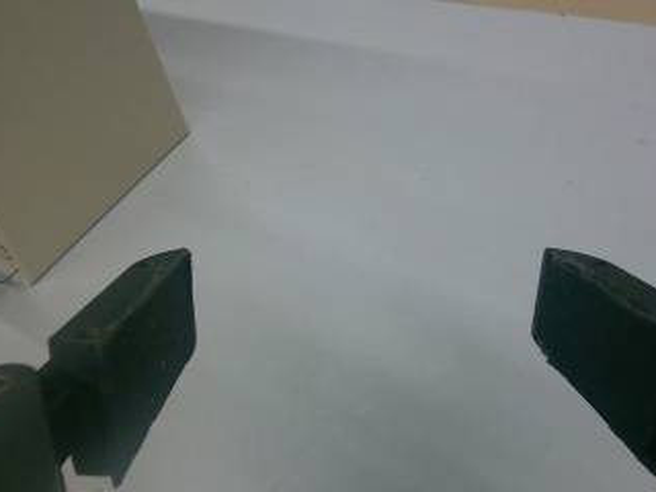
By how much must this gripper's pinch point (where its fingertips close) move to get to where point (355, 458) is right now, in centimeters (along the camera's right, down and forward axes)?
(0.2, 6.2, 3.6)

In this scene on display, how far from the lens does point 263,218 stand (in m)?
0.22

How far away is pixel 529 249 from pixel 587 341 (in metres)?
0.12

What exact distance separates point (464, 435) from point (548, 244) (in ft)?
0.30

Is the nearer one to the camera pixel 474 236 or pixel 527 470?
pixel 527 470

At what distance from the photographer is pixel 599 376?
0.256ft

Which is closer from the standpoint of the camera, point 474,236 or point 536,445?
point 536,445

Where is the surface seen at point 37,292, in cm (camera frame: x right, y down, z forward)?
(-13.8, 2.2, 20.8)

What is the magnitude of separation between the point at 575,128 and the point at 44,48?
0.842 ft

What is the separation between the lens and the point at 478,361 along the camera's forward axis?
0.540 feet

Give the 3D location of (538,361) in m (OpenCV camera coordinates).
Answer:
(0.077, 0.042, 0.162)

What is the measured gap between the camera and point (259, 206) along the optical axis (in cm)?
22.7

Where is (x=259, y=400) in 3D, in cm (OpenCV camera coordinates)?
(-2.5, 5.7, 16.4)

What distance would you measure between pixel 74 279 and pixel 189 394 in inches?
3.55

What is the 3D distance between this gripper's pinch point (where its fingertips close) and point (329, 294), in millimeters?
79

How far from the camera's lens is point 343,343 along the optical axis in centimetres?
17.5

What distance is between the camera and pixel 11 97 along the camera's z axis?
0.18m

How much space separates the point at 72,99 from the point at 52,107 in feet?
0.04

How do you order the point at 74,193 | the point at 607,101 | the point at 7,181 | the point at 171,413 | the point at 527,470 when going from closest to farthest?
the point at 527,470
the point at 171,413
the point at 7,181
the point at 74,193
the point at 607,101

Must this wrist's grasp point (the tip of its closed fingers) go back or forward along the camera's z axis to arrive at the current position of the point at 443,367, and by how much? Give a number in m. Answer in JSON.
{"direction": "forward", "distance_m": 0.052}

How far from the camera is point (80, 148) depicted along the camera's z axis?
0.696 ft

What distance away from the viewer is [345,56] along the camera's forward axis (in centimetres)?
30.5

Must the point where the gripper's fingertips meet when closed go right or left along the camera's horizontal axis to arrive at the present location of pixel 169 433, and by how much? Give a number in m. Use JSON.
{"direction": "left", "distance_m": 0.065}

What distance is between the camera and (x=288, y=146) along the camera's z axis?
253mm

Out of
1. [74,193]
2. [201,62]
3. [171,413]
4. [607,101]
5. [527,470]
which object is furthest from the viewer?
[201,62]

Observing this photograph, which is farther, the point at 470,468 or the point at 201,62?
the point at 201,62

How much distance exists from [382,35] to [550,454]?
0.913 ft
